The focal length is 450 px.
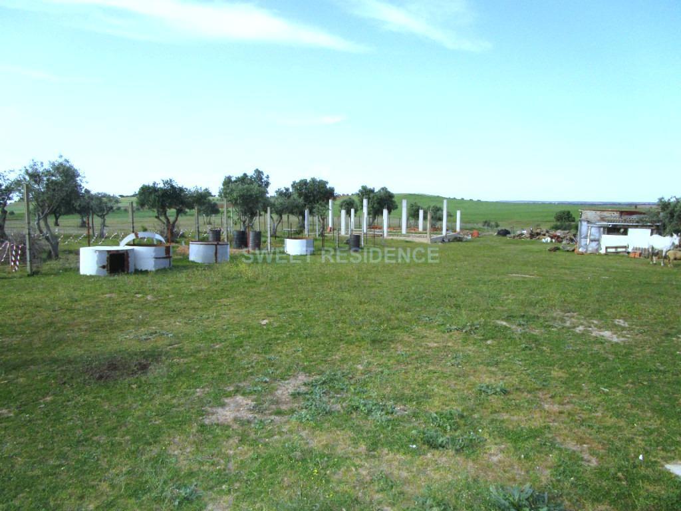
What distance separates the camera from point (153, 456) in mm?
3779

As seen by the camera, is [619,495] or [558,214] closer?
[619,495]

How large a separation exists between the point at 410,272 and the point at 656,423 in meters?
11.7

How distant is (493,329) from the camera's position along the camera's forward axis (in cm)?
801

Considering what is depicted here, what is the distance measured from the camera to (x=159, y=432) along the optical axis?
13.7 ft

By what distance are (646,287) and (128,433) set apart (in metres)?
14.4

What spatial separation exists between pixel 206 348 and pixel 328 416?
9.56ft

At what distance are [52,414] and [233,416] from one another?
5.86ft

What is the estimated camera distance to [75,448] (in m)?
3.88

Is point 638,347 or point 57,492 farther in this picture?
point 638,347

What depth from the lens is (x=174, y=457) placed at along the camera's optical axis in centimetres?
375

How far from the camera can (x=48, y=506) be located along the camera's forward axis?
3139mm

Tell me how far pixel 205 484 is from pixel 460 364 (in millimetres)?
3811

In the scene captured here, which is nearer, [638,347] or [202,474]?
[202,474]

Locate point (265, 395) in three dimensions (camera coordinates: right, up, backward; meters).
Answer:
(-0.84, -1.58, -5.07)

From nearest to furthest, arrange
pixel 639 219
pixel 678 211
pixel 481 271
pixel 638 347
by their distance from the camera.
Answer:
pixel 638 347 < pixel 481 271 < pixel 678 211 < pixel 639 219

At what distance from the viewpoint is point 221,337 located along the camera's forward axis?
24.2 ft

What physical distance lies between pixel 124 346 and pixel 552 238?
39439 mm

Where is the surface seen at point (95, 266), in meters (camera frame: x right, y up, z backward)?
(-7.59, -0.34, -13.95)

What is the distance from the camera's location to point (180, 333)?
7535mm

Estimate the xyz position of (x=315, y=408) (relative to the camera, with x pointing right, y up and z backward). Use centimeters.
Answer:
(-26, -159, -470)

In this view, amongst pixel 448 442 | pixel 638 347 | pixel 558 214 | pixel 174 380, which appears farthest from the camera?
pixel 558 214

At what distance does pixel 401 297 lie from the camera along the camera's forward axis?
11016mm
